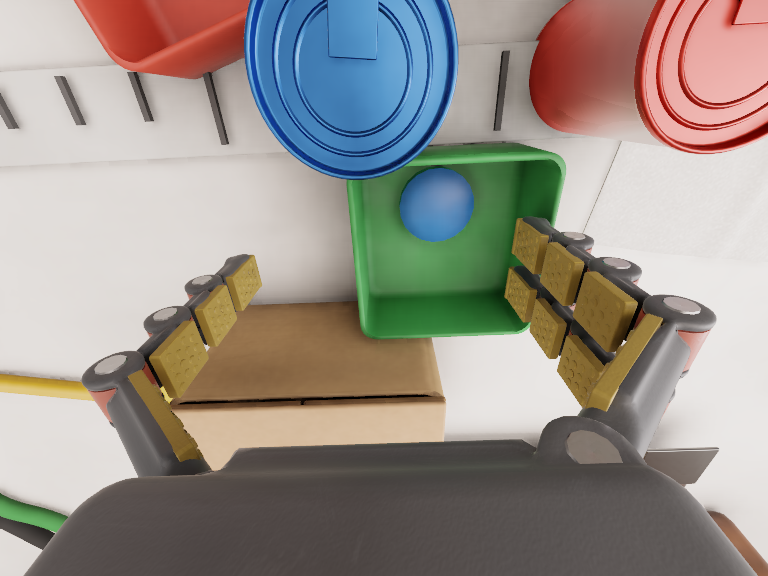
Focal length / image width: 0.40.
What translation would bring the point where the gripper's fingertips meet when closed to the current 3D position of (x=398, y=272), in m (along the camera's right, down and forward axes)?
(0.010, 0.001, 0.054)

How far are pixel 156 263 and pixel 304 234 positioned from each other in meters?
0.106

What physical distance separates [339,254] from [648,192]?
19.7 centimetres

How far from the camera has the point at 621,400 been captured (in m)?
0.063

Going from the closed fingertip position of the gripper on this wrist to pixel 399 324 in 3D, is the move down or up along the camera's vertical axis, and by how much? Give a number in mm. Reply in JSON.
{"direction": "down", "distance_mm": 35}

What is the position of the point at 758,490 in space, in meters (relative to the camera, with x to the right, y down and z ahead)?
(0.414, 0.224, 0.359)

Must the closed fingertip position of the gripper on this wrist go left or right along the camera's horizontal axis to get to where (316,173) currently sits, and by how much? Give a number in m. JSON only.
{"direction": "left", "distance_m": 0.040}

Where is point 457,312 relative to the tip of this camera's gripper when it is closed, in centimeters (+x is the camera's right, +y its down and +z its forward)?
(4.8, 2.8, 4.0)

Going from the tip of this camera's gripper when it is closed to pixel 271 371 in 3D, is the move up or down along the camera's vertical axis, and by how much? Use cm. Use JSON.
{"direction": "down", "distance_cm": 5.7}

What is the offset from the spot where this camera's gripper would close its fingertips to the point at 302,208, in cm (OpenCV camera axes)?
(-5.1, -3.8, 3.5)

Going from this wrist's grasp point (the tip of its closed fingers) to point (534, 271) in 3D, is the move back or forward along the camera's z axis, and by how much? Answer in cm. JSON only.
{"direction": "back", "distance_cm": 2.6}

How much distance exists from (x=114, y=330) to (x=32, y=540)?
13.57 inches

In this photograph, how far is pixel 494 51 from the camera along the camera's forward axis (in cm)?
16.1

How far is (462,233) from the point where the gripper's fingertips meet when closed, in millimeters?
69

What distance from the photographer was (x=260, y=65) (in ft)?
0.316

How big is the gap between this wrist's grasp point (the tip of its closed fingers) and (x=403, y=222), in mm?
41

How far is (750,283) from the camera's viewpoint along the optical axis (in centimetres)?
23.1

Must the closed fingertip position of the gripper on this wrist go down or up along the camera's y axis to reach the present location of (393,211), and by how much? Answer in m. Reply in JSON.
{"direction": "up", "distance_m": 0.036}

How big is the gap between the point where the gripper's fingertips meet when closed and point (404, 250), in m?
0.050

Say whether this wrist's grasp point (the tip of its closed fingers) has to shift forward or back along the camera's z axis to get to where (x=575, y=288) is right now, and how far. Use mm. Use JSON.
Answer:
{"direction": "back", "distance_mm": 52}
